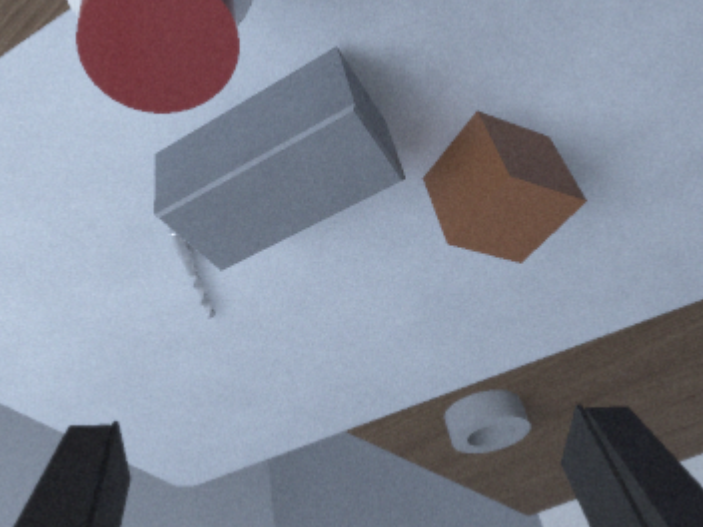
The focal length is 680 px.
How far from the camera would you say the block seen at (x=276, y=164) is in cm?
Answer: 22.6 centimeters
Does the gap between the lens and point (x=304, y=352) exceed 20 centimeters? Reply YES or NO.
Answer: YES
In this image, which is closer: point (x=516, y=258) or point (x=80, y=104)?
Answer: Point (x=80, y=104)
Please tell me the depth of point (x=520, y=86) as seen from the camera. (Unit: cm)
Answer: 26.8 centimeters
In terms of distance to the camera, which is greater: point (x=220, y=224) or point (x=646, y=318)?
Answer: Point (x=646, y=318)
